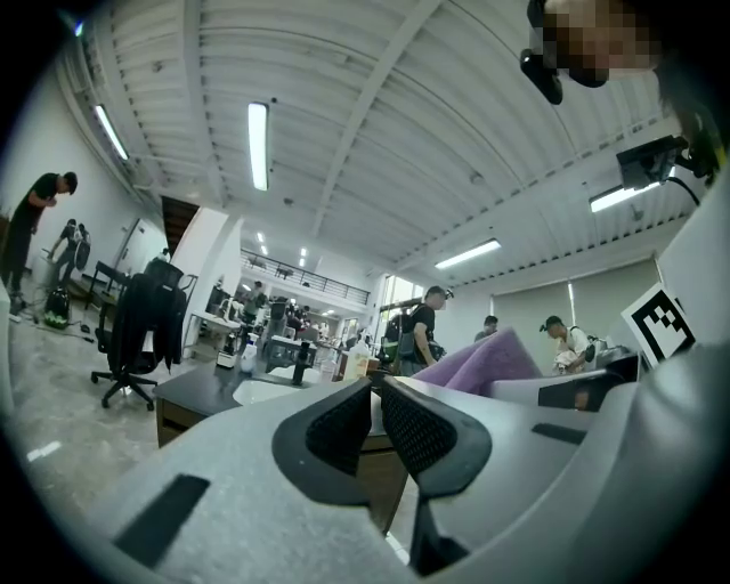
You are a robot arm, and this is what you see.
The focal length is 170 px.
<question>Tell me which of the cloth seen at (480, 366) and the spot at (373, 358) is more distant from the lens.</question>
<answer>spot at (373, 358)</answer>
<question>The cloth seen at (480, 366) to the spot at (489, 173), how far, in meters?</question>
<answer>2.26</answer>
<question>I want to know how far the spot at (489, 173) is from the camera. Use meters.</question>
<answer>1.46</answer>
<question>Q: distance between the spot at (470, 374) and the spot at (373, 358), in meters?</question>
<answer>3.10</answer>
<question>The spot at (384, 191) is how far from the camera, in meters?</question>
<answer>2.09</answer>
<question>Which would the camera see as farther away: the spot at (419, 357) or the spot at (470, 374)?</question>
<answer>spot at (419, 357)</answer>
